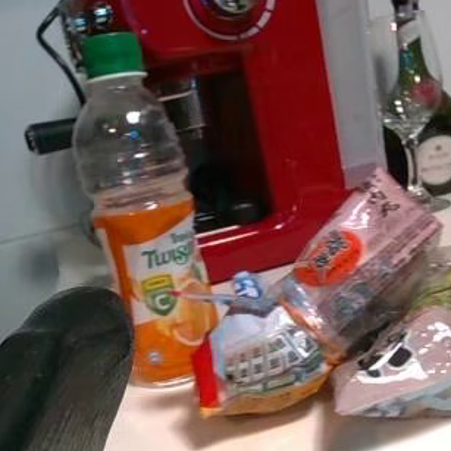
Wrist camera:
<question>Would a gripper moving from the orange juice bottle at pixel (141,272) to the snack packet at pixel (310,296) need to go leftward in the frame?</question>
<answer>No</answer>
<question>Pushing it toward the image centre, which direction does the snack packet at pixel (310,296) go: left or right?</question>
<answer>Left</answer>
